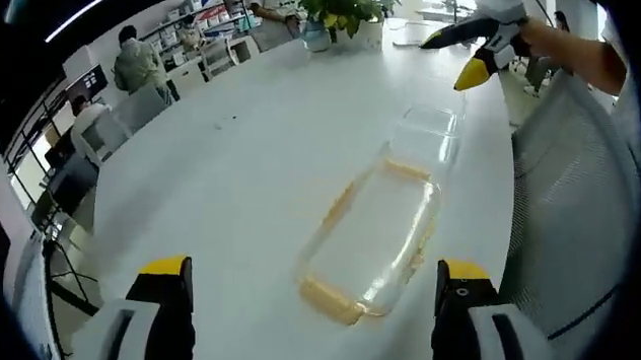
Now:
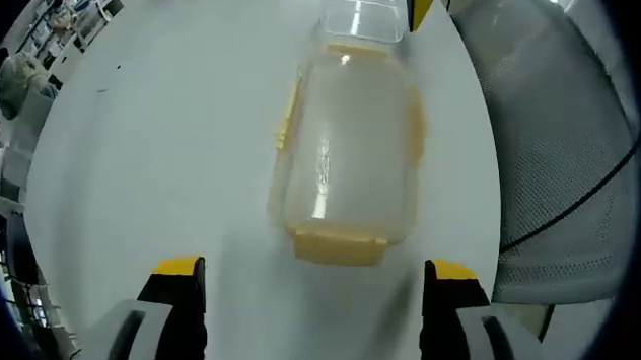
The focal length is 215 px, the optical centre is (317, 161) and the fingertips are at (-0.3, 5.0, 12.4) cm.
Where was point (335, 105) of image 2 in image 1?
[371, 210]
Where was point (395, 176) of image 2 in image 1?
[392, 269]
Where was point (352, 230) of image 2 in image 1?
[339, 291]
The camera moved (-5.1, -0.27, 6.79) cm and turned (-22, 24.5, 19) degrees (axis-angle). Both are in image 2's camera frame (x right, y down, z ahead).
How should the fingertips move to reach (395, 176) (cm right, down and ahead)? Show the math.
Match in image 1: (392, 269)
Lens distortion: too large to triangulate
Depth by eye ≈ 16.1 cm
Right of the camera ≈ 6.1 cm
Down from the camera ≈ 1.2 cm
Offset = (right, down, depth) - fingertips = (6.1, 1.2, 16.1) - (-0.3, 5.0, 12.4) = (6.4, -3.8, 3.7) cm
Between the fingers? no
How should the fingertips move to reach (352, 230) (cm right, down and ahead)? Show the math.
Match in image 1: (339, 291)
Lens distortion: too large to triangulate
Depth by eye ≈ 14.7 cm
Right of the camera ≈ 2.5 cm
Down from the camera ≈ 4.9 cm
Offset = (right, down, depth) - fingertips = (2.5, 4.9, 14.7) - (-0.3, 5.0, 12.4) = (2.8, -0.1, 2.3) cm
Between the fingers? no
